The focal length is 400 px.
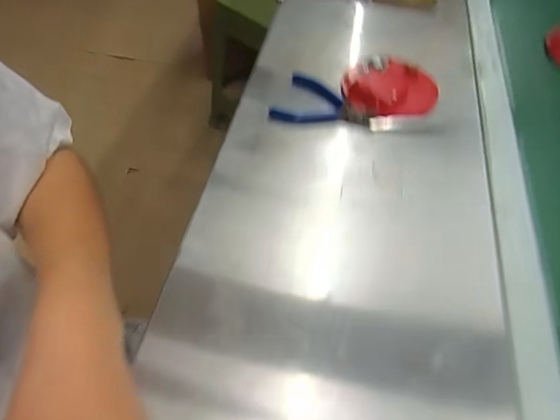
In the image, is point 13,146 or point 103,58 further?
point 103,58

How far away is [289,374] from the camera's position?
162.3cm

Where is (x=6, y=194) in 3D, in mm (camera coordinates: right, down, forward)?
(-198, -11, 288)

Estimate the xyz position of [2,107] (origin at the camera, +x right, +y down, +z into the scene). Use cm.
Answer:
(-18.7, -6.9, 27.0)

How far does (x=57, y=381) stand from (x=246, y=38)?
3.440 feet

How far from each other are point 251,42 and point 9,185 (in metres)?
0.924

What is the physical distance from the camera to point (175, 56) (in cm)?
158.9

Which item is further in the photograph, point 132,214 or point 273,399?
point 273,399

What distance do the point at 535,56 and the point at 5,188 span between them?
1.496 meters

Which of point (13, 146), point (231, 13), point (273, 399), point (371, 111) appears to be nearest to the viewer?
point (13, 146)

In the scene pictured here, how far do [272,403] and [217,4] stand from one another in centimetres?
139.0

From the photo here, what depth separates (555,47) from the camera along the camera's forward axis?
0.564 metres

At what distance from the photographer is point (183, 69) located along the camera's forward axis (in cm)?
159.8

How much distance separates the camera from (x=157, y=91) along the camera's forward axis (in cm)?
163.0

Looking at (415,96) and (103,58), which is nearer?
(415,96)

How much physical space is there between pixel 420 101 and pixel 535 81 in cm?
112.9

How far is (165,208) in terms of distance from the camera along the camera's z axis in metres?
1.302

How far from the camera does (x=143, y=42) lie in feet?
5.383

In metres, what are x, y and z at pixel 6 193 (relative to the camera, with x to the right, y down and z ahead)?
(-0.197, -0.012, 0.288)

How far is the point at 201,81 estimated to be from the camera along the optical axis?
1.569 metres

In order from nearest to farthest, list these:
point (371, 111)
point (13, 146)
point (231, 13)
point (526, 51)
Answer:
point (13, 146) < point (371, 111) < point (231, 13) < point (526, 51)

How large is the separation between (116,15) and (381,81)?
64.05 inches

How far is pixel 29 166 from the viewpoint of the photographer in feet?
0.988
